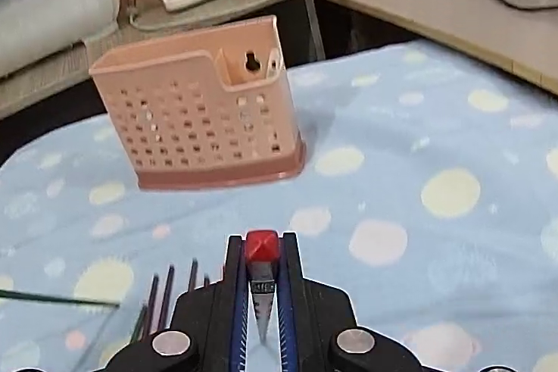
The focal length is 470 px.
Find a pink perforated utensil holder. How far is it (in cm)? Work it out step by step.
Location: (199, 107)
Edges: (182, 33), (213, 187)
Span in pixels = √((213 − 182)² + (187 − 33)²) = 157 px
True span ≈ 16.1 cm
Distance = focal length × true span ÷ span in pixels = 470 × 16.1 ÷ 157 = 48.2 cm
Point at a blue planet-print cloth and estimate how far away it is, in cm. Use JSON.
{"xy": [469, 216], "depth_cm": 35.4}
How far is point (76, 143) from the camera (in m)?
0.657
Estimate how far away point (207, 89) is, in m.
0.425
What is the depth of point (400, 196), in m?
0.398
